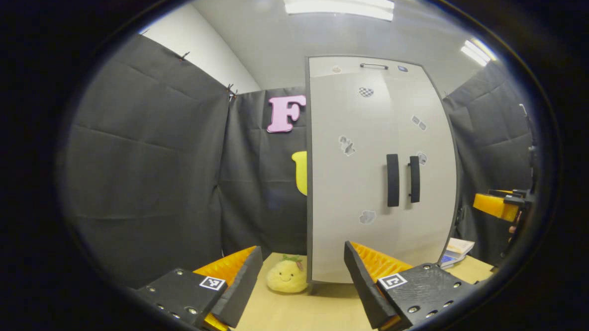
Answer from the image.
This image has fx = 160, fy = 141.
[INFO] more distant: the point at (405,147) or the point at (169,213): The point at (169,213).
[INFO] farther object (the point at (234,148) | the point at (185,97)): The point at (234,148).
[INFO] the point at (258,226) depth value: 108.0cm.
